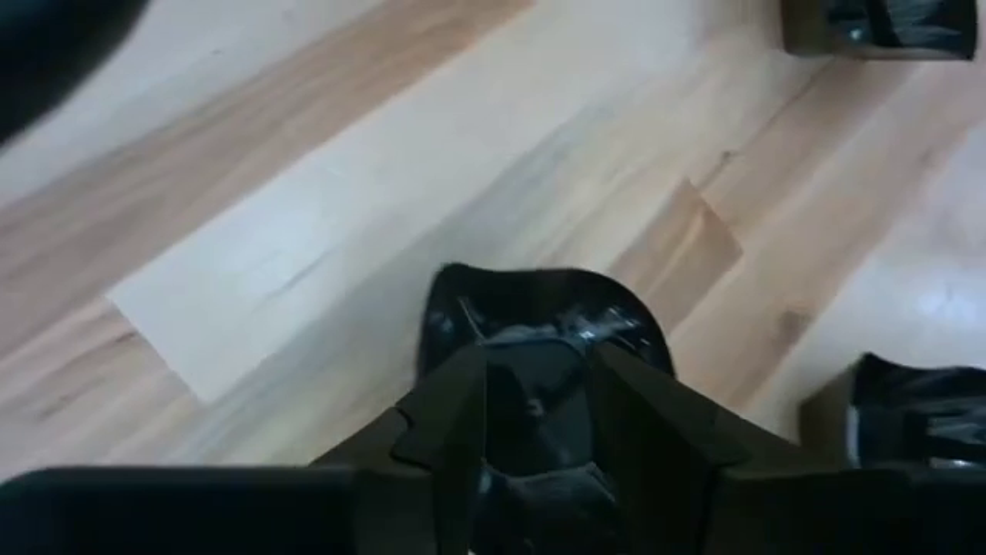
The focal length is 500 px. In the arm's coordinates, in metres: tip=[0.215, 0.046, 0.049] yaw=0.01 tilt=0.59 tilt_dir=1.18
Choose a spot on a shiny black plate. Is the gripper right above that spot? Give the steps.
Shiny black plate: at (530, 309)
Where the gripper would land: (503, 371)
Offset right in the image: about 0.008 m
Offset up in the image: about 0.018 m
Image right, in the arm's axes = (cos(yaw), sin(yaw)) = (cos(0.01), sin(0.01)) = (1.000, 0.010)
Image up, in the arm's axes = (-sin(yaw), cos(yaw)) = (-0.010, 1.000)
Move = offset right * image right + offset up * image up = 0.008 * (1.000, 0.010) + 0.018 * (-0.010, 1.000) = (0.008, 0.018) m
Target = tip + move = (0.215, 0.046) + (0.008, 0.018) = (0.223, 0.064) m
Distance to move = sqrt(0.008^2 + 0.018^2) = 0.01970 m
Lined up (within 0.02 m)? 0.01970 < 0.02, so yes
